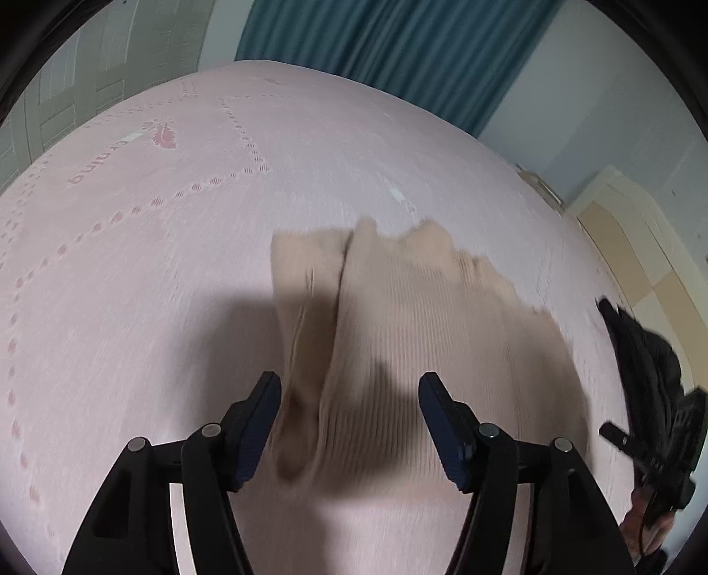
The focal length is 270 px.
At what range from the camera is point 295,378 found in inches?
6.48

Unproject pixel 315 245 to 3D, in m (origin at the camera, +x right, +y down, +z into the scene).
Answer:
(-0.030, -0.053, 0.230)

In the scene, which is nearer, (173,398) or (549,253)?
(173,398)

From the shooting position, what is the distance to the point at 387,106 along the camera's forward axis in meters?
0.78

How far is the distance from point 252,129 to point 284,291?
0.35m

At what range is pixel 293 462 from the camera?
143 millimetres

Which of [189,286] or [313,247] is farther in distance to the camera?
[313,247]

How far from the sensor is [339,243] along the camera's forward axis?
248 mm

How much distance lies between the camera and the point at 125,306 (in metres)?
0.16

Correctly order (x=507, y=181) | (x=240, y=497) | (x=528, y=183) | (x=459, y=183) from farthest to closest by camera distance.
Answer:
(x=528, y=183) → (x=507, y=181) → (x=459, y=183) → (x=240, y=497)

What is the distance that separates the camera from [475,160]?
0.77 m

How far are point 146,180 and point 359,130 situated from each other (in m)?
0.45

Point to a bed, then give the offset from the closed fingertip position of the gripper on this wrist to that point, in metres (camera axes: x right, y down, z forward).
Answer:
(132, 274), offset (-0.178, -0.062, 0.040)

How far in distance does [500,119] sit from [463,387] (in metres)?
2.21

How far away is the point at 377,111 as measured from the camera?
680 mm

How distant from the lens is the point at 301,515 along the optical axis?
0.13 metres

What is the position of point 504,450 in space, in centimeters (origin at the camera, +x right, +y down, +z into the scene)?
(4.4, 4.1, 6.1)

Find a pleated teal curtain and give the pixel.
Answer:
(398, 53)

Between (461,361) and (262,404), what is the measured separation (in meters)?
0.17
